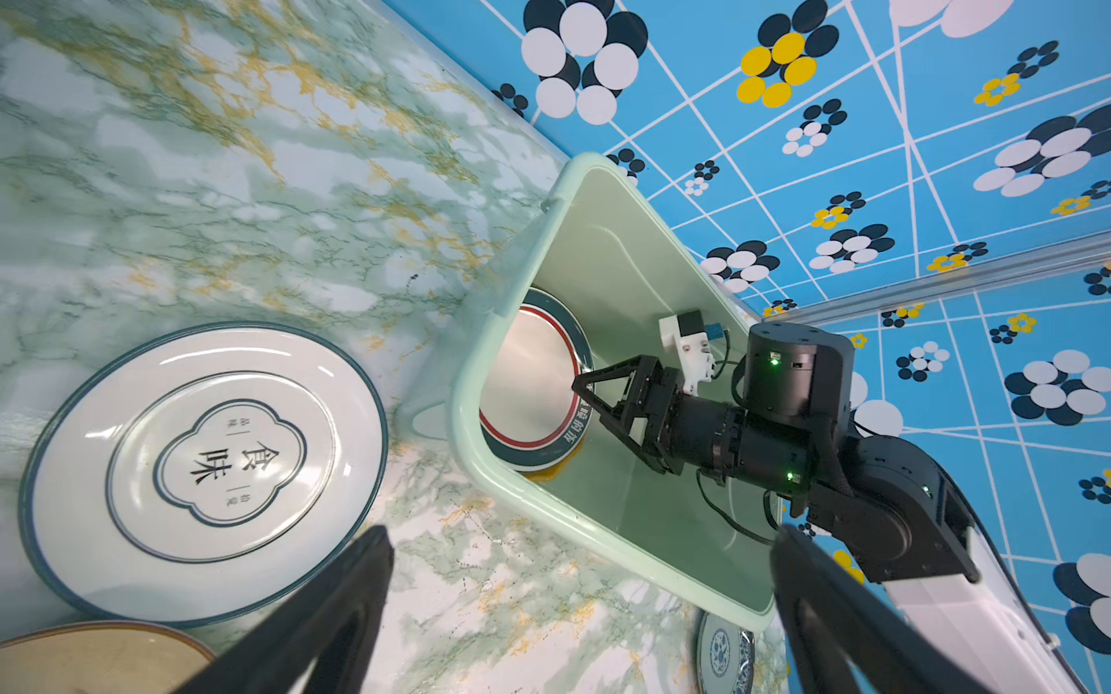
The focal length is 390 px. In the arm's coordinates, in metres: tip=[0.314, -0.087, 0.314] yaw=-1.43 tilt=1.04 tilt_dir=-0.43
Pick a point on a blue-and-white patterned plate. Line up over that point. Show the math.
Blue-and-white patterned plate: at (202, 478)
Going straight down, the gripper lands at: (314, 498)
Offset right in the picture ≈ -0.067 m
Offset up in the picture ≈ 0.014 m
Picture right, in the arm's axes = (cos(yaw), sin(yaw)) = (cos(-1.43), sin(-1.43)) = (0.140, -0.990)
Picture up, in the arm's axes = (-sin(yaw), cos(yaw)) = (0.990, 0.140)
Move = offset right × picture right + offset up × picture up = -0.067 × (0.140, -0.990) + 0.014 × (0.990, 0.140) = (0.004, 0.068) m
Goal = tip + move = (0.314, -0.087) + (0.004, 0.068) = (0.318, -0.019) m
Length of the move = √(0.004² + 0.068²) = 0.068 m
Lined up before moving (within 0.02 m)? 0.068 ≥ 0.02, so no
